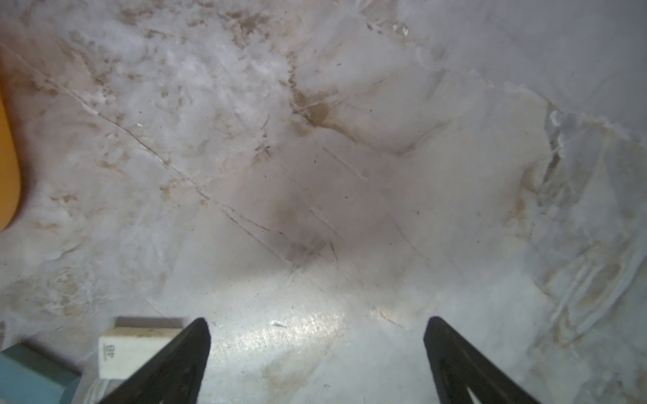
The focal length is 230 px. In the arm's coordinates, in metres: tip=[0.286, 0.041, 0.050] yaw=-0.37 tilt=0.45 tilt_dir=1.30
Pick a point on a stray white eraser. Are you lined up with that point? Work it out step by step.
Stray white eraser: pixel (129, 345)
Going straight down, the gripper lands at: (323, 292)
Error right in the picture: about -0.109 m
Error up in the picture: about -0.027 m
Picture right, in the arm's axes = (cos(yaw), sin(yaw)) = (cos(-0.37), sin(-0.37)) = (0.932, -0.362)
Picture up, in the arm's axes = (-sin(yaw), cos(yaw)) = (0.362, 0.932)
Move = error right * picture right + error up * picture up = -0.109 * (0.932, -0.362) + (-0.027) * (0.362, 0.932) = (-0.111, 0.014) m
Goal = tip + move = (0.286, 0.041) + (-0.111, 0.014) = (0.175, 0.055) m
Length of the move = sqrt((-0.111)^2 + 0.014^2) = 0.112 m
Lined up (within 0.02 m)? 0.112 >= 0.02, so no
